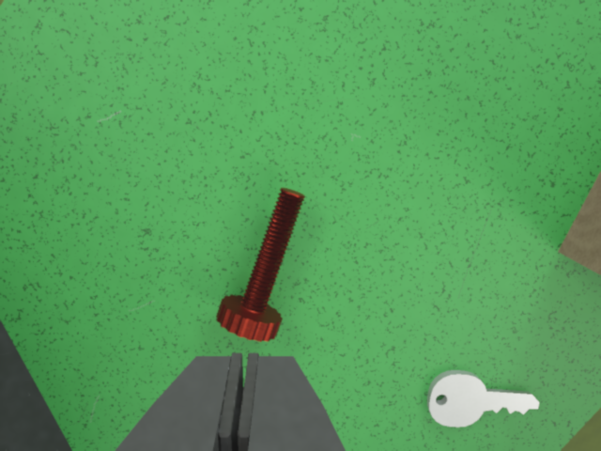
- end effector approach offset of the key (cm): 6.0
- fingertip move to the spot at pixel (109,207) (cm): left by 4.6, up by 1.0, forward by 6.9
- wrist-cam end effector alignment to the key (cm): right by 6.8, down by 5.5
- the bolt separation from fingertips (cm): 5.7
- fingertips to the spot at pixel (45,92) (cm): 10.6
